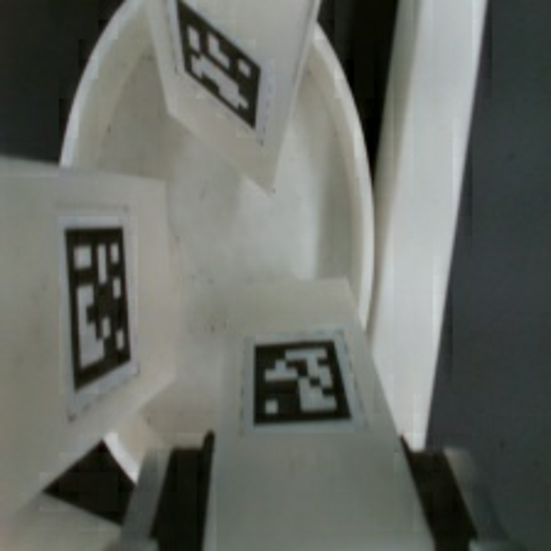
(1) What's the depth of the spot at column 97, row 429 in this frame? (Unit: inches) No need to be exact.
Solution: It's 4 inches away.
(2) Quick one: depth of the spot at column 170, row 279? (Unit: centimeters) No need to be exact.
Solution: Its depth is about 14 centimeters.
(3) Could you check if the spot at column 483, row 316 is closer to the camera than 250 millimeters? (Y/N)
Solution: Y
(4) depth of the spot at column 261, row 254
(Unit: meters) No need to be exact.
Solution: Roughly 0.14 meters from the viewpoint.
